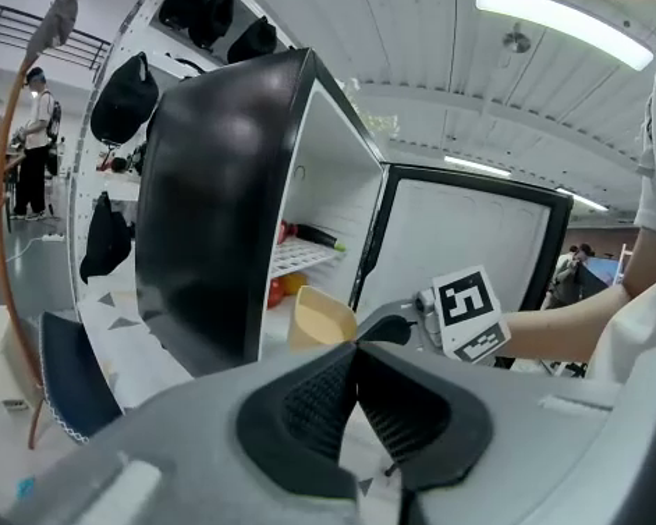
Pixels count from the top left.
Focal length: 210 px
> Need depth of point (234, 290) from the camera. Report lengths in cm.
22.5 cm or so.
> Need depth of point (293, 216) from the camera. Report lengths in cm.
57.8 cm or so.
> Need depth of point (366, 327) from the camera. Report lengths in cm.
27.5 cm or so.
> Need depth of point (449, 178) from the camera. Report lengths in cm.
39.9 cm or so.
> Need depth of point (536, 286) from the camera. Report lengths in cm.
28.5 cm or so.
> Need depth of point (447, 277) from the camera. Report lengths in cm.
22.1 cm or so.
> Give me the depth of point (360, 171). Report lengths in cm.
I'd estimate 52.3 cm.
